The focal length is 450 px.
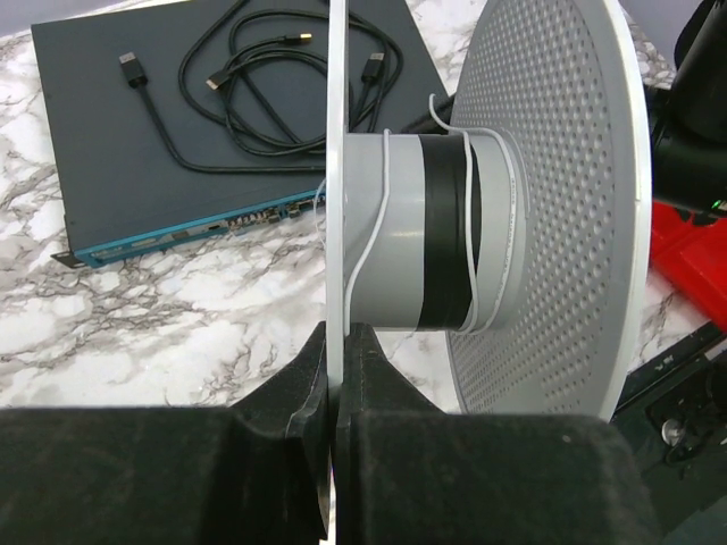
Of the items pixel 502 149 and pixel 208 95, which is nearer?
pixel 502 149

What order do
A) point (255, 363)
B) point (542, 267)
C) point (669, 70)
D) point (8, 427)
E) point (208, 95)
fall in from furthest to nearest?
1. point (669, 70)
2. point (208, 95)
3. point (255, 363)
4. point (542, 267)
5. point (8, 427)

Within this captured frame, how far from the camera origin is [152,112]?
1.575 feet

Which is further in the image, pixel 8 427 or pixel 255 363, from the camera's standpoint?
pixel 255 363

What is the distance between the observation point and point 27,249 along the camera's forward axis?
1.548 feet

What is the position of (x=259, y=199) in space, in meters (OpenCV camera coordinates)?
(-0.114, -0.084, 0.472)

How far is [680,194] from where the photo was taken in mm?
230

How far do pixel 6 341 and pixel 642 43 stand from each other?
0.909m

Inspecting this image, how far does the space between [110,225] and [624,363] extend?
1.558ft

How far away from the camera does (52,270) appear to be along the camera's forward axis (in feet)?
1.538

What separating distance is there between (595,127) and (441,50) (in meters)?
0.577

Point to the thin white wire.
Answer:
[379,216]

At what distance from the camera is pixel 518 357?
0.484 feet

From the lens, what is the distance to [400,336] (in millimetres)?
491

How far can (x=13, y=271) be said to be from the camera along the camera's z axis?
0.464 meters

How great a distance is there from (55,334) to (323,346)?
0.458 meters

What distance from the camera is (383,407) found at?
7.9 cm

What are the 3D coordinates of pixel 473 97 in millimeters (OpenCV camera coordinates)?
(46, -77, 190)
